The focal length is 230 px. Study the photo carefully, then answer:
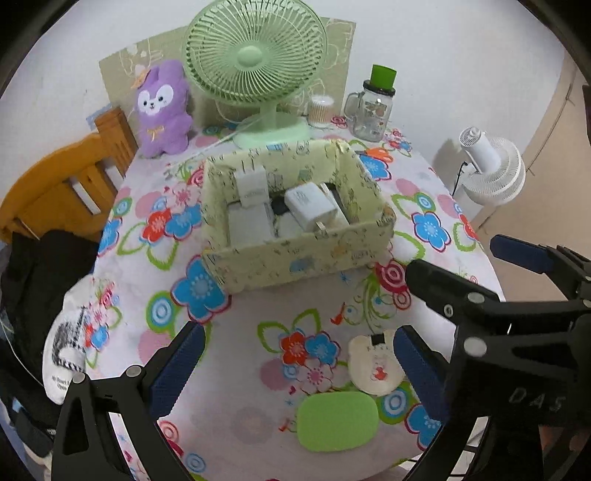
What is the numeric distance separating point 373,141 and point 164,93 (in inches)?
18.82

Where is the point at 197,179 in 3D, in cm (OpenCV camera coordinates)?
(-18.6, -14.5, 37.3)

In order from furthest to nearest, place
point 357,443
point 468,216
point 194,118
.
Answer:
point 468,216, point 194,118, point 357,443

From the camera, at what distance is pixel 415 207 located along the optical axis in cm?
36.6

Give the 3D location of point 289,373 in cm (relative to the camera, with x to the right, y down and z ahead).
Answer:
(-1.0, 12.8, 23.0)

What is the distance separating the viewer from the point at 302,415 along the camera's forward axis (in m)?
0.202

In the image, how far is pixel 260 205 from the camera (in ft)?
0.959

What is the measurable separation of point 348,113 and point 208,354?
0.546 m

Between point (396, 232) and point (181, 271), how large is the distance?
325 millimetres

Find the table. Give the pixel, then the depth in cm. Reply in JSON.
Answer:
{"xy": [236, 374], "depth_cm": 22.6}

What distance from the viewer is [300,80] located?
0.271 metres

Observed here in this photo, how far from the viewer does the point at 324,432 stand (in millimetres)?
192

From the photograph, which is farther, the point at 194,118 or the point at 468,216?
the point at 468,216

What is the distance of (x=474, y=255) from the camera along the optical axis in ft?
1.060

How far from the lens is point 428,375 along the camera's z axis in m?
0.067

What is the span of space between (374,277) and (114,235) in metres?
0.436

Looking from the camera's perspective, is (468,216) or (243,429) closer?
(243,429)

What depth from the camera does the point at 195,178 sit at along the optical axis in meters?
0.374
